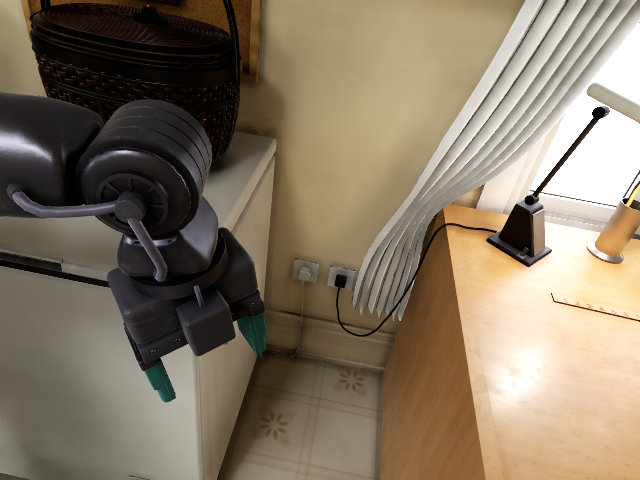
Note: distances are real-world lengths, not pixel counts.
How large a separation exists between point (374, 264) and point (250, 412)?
0.65 m

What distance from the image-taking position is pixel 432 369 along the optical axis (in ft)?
3.29

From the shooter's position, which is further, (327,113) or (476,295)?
(327,113)

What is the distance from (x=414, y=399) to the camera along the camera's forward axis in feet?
3.66

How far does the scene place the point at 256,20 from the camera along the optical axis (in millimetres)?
1053

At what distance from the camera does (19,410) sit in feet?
3.31

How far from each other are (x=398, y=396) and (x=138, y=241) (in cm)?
118.9

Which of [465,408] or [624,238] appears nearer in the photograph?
[465,408]

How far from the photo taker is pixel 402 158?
1.22 metres

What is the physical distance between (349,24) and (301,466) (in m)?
1.24

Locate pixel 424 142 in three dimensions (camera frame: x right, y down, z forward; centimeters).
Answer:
(27.5, -25.6, 118.2)

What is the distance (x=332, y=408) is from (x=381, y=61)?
43.69 inches

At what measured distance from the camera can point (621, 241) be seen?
108.1 cm

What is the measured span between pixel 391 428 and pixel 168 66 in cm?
112.4

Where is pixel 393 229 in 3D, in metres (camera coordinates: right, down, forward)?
(0.206, -0.029, 1.260)

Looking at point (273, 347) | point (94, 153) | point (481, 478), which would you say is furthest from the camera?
point (273, 347)

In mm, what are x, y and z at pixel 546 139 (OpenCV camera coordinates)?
(605, -269, 1202)

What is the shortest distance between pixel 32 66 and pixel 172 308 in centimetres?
124.6

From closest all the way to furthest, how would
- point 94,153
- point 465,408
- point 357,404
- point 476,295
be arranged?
point 94,153
point 465,408
point 476,295
point 357,404

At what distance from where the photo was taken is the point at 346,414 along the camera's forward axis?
5.011 ft

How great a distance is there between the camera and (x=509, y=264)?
1045mm

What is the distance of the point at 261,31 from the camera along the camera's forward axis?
108.3cm
